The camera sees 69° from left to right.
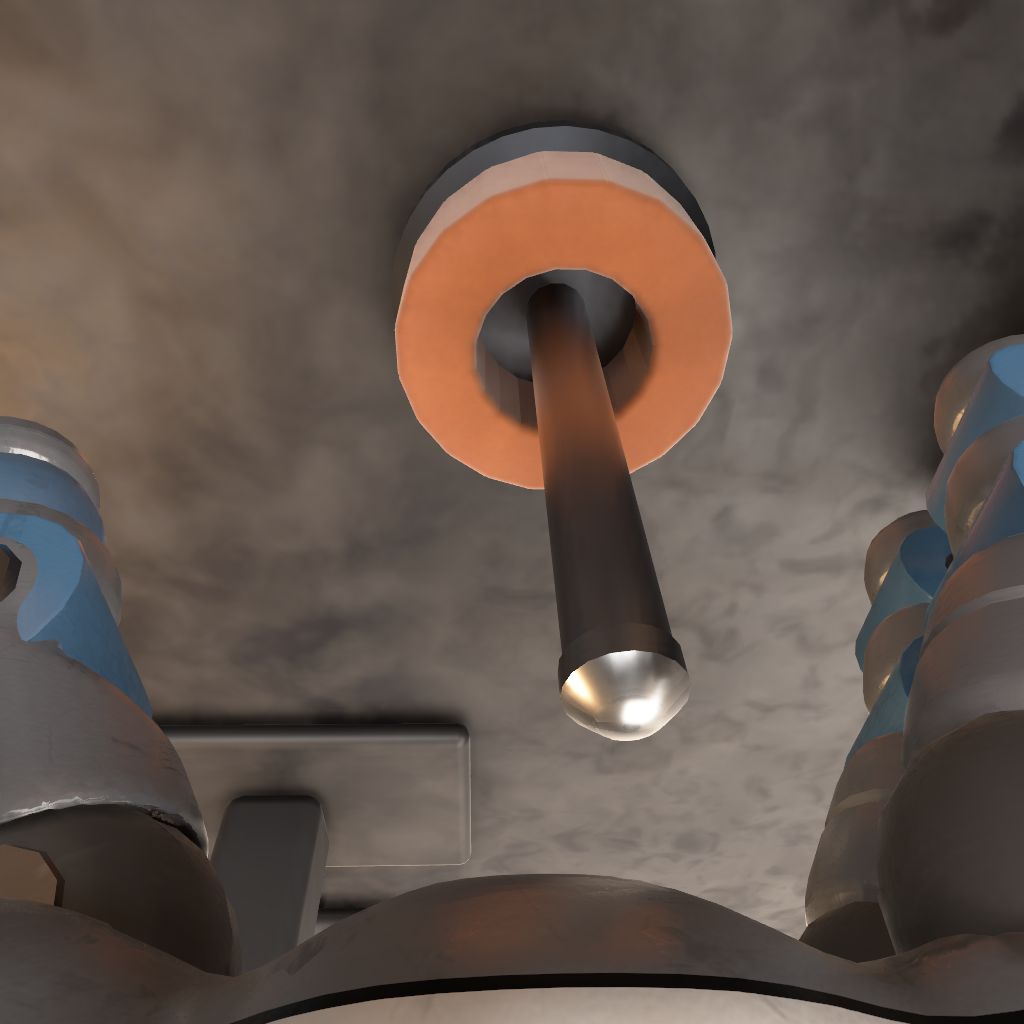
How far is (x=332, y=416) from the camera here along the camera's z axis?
29.1 centimetres

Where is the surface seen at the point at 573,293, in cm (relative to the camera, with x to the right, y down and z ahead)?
(2.0, -7.0, 23.9)

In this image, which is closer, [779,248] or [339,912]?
[779,248]

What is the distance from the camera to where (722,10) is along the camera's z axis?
212mm

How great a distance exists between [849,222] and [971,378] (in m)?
0.179

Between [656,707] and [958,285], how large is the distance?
0.229 m

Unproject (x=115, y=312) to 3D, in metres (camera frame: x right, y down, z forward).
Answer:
(-0.140, -0.070, 0.262)

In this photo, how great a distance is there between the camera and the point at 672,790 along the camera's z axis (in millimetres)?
465

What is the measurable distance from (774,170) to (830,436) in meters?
0.112

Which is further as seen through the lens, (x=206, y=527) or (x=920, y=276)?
(x=206, y=527)

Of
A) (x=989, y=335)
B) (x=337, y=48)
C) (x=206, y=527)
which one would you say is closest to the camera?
(x=337, y=48)

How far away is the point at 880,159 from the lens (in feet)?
0.781

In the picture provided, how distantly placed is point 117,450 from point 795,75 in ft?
0.906

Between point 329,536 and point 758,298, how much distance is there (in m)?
0.201

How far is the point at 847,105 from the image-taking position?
0.748 feet

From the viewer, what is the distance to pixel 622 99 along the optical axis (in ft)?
0.739

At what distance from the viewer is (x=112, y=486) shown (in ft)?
1.013

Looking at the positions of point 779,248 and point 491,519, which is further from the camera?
point 491,519

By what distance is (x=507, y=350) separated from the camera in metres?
0.256

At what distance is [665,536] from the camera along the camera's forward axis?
334 millimetres

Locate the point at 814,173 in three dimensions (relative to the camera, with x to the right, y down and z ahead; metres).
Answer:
(0.098, -0.109, 0.240)

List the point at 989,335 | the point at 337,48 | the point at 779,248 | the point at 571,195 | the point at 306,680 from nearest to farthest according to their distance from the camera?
the point at 571,195 < the point at 337,48 < the point at 779,248 < the point at 989,335 < the point at 306,680

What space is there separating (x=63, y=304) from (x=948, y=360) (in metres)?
0.325
